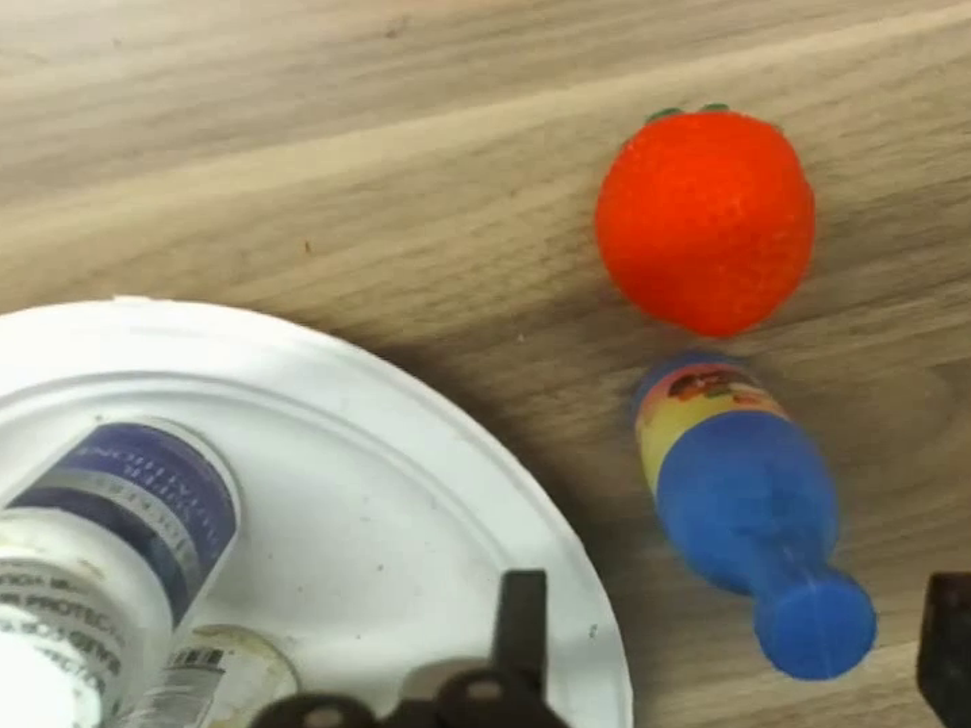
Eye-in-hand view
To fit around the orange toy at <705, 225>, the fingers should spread 0.044 meters.
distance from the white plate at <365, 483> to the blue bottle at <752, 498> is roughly 0.110 meters
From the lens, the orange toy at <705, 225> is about 0.187 meters away.
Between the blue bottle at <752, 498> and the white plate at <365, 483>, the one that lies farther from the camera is the white plate.
